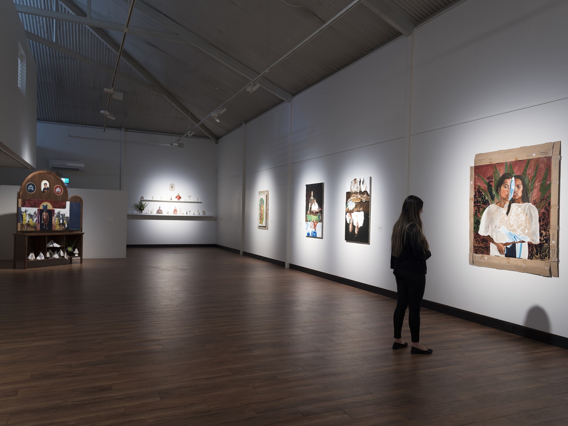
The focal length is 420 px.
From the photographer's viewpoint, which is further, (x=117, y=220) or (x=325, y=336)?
(x=117, y=220)

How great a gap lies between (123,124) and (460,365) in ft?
59.5

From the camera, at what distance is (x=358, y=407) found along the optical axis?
3.46 meters

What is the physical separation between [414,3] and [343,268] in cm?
574

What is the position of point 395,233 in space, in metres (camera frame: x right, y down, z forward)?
(1.28, 0.23, 4.81)

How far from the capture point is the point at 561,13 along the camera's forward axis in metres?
5.33

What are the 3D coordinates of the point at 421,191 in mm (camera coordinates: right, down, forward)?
(2495, -389, 7657)

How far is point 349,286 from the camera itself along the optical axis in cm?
975

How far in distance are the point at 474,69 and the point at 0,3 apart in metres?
8.84

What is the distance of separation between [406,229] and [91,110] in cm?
1693

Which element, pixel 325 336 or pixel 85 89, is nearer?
pixel 325 336

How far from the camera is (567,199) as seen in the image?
17.1ft

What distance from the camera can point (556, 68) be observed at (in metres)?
5.41

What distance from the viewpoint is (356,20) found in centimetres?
851

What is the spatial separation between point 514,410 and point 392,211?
5200 mm

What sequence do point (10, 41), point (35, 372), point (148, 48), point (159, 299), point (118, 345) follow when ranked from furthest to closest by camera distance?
point (148, 48) → point (10, 41) → point (159, 299) → point (118, 345) → point (35, 372)

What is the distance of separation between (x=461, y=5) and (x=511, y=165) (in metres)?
2.86

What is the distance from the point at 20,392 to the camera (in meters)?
3.62

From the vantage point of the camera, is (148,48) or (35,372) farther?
(148,48)

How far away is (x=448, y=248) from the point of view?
7083 millimetres

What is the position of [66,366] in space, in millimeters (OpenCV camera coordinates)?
(-2186, 1543, 4285)

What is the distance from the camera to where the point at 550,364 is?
4.61 m

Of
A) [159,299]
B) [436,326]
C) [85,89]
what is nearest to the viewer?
[436,326]
